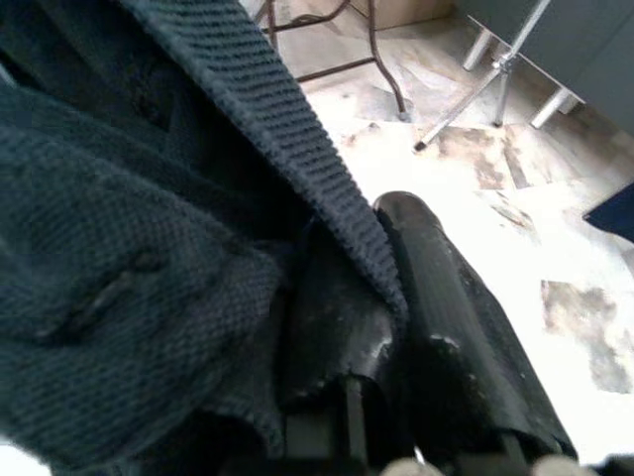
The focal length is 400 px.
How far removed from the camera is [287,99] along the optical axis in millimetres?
64

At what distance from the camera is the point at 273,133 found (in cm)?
5.9

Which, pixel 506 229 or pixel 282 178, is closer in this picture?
pixel 282 178

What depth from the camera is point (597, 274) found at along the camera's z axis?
1.143 m

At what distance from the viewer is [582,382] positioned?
3.111 ft

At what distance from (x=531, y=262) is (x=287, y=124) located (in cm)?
120.7

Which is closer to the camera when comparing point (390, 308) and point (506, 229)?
point (390, 308)

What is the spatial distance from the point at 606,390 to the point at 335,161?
1.184 metres

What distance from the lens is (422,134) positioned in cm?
131.1

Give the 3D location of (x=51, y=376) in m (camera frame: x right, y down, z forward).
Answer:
(-0.040, 0.021, 0.059)

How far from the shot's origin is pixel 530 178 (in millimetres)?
1319

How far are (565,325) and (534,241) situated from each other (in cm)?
25.2

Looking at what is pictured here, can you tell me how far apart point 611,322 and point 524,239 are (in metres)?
0.300

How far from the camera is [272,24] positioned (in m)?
1.031

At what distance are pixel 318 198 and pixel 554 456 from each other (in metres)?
0.057

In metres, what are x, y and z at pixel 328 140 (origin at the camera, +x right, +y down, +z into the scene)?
(0.002, -0.015, 0.066)

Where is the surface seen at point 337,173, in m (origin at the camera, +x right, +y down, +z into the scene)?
(0.003, -0.009, 0.063)

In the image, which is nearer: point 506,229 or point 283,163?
point 283,163

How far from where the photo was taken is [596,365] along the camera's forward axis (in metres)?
0.980

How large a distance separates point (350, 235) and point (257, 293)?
16 mm

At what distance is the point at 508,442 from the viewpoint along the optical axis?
6.3 centimetres
